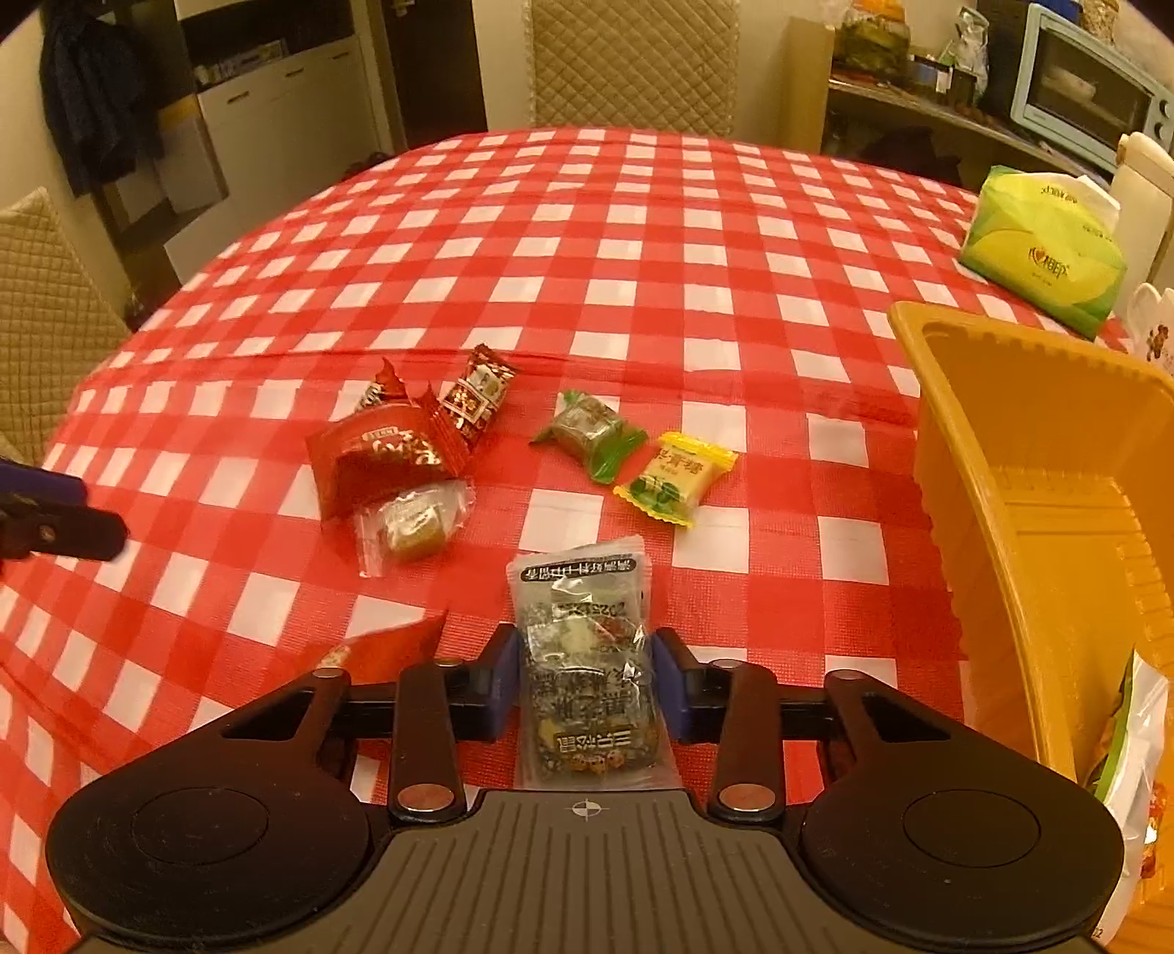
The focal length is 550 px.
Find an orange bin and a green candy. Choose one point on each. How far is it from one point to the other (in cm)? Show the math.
Orange bin: pixel (1028, 470), depth ≈ 20.6 cm
Green candy: pixel (591, 434), depth ≈ 21.2 cm
Difference across the image ≈ 21.6 cm
Depth difference = 21.2 - 20.6 = 0.6 cm
Straight-line distance = sqrt(difference across the image^2 + depth difference^2) = sqrt(21.6^2 + 0.6^2) = 21.6 cm
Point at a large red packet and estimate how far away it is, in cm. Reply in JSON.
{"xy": [375, 459], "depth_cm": 19.7}
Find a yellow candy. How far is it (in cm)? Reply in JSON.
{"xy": [676, 481], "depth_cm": 19.9}
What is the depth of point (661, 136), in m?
0.493
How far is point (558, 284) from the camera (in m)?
0.304
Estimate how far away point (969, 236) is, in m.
0.310
